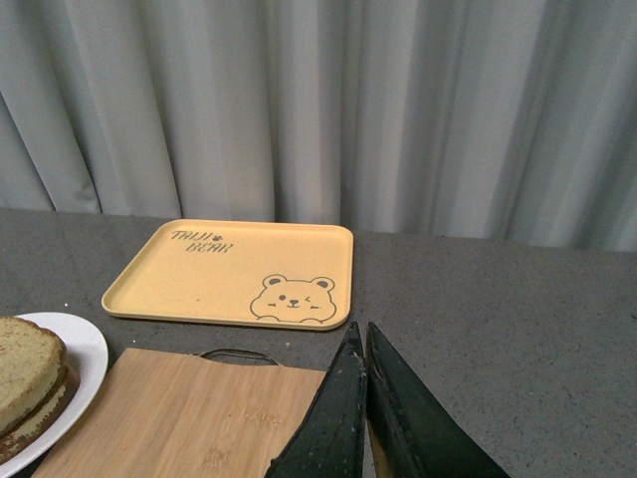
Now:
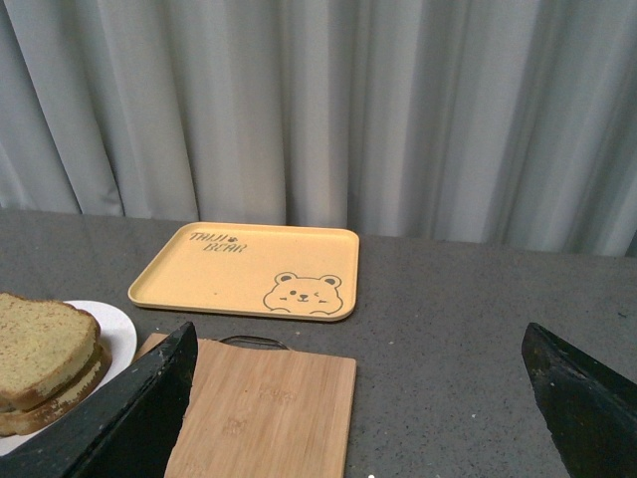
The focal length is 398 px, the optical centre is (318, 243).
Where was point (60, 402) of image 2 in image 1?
[15, 437]
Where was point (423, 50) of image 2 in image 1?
[422, 30]
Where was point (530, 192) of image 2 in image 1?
[535, 185]
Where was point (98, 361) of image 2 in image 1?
[62, 386]
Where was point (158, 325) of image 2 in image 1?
[135, 337]
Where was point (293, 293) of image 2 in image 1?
[282, 298]
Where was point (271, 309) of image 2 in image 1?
[258, 317]
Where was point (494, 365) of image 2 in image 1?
[501, 379]
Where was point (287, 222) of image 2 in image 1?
[276, 218]
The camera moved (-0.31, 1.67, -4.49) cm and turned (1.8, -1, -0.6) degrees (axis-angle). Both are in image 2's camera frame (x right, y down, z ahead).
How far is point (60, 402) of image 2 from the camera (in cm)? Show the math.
In image 1: (15, 437)
Lens distortion: small
With the camera's turn undone = (15, 437) rotated by (-1.8, 1, 0.6) degrees = (19, 447)
Disparity in y = 447 - 402 = 45 px
Pixels from centre = 447 - 243 = 204 px
Depth = (focal length × move down - pixels from centre × move ahead) / disparity = (398 × 1.67 - 204 × (-4.49)) / 45 = (664.66 - (-915.96)) / 45 = 1580.62 / 45 = 35.1 cm
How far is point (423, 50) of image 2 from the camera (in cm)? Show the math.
In image 1: (422, 30)
Lens distortion: small
With the camera's turn undone = (422, 30) rotated by (-1.8, 1, 0.6) degrees = (430, 46)
Disparity in x = 430 - 423 = 7 px, too small to triangulate
Depth by eye ≈ 55.6 cm
